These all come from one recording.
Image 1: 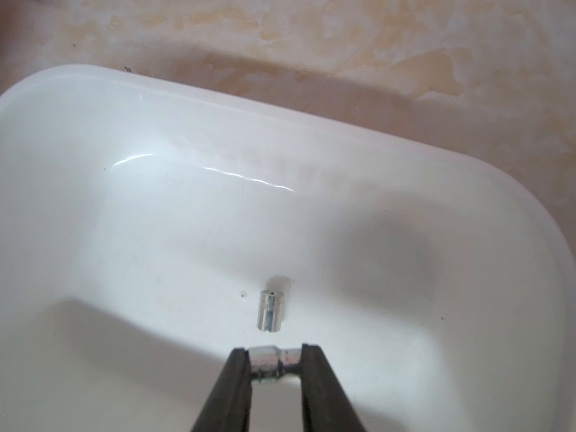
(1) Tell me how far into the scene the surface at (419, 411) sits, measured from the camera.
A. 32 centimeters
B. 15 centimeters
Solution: B
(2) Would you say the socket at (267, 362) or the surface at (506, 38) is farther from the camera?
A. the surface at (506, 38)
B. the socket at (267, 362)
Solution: A
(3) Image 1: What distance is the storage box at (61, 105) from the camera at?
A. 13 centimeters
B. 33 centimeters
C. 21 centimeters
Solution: A
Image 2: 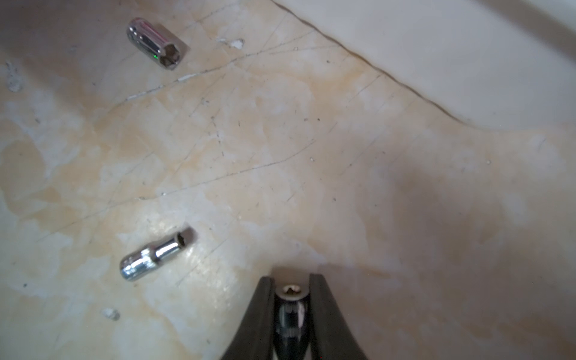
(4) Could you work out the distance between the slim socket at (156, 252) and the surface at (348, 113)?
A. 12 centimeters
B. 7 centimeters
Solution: A
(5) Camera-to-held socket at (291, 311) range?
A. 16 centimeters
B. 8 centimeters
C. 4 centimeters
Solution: B
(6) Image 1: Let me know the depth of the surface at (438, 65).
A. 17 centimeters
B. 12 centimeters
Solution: A
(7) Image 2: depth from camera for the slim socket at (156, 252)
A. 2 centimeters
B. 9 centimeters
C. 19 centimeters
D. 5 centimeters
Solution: B
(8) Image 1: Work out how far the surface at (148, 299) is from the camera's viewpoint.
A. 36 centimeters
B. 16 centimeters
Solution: B
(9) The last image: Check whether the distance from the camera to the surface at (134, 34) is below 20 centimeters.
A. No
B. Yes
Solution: B
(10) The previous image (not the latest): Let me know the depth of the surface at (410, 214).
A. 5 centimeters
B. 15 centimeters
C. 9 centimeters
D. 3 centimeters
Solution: B
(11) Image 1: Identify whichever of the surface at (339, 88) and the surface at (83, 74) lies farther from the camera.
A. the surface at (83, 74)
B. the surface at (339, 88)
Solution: B
